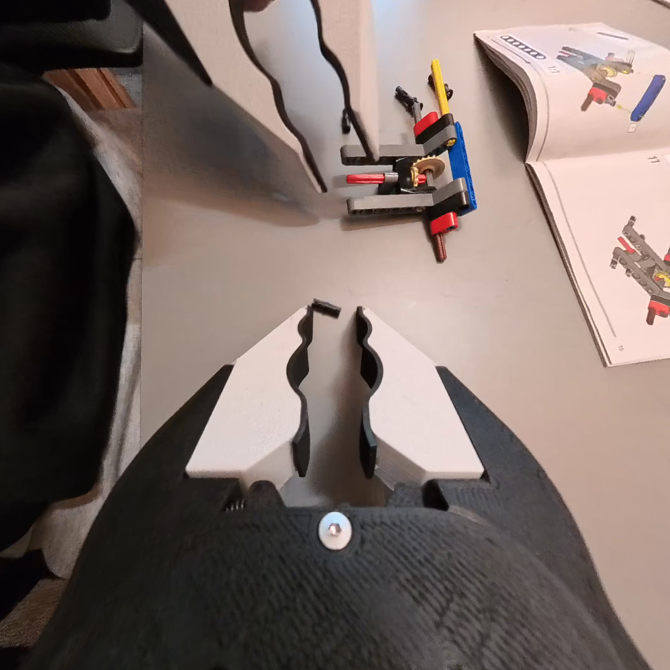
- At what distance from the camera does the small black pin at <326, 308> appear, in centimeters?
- Around 15.5 cm
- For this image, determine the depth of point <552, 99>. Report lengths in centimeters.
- Around 17.2 cm
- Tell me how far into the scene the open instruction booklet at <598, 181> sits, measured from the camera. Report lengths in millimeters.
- Around 177 mm
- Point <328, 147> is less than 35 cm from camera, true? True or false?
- True
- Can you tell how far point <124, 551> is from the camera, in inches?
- Around 2.0 in
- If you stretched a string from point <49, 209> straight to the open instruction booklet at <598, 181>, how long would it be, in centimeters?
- Around 33.2 cm
